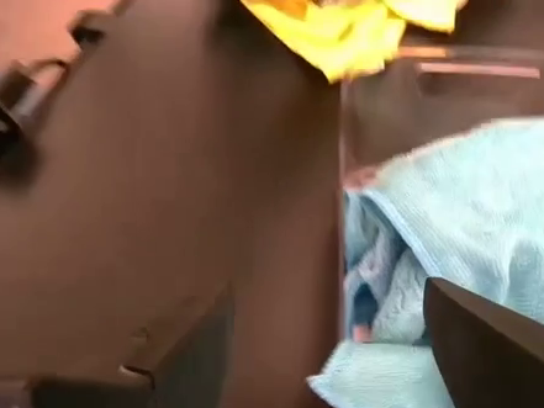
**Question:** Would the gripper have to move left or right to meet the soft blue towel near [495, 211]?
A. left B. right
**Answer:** B

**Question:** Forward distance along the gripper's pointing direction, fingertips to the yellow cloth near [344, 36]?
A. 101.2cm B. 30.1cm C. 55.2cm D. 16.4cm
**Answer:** B

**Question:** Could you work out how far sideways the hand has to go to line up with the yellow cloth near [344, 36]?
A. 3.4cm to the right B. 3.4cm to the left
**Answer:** A

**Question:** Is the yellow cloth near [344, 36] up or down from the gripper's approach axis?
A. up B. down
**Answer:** A

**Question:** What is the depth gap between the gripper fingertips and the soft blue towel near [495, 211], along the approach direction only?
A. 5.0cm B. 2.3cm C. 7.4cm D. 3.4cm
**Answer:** C

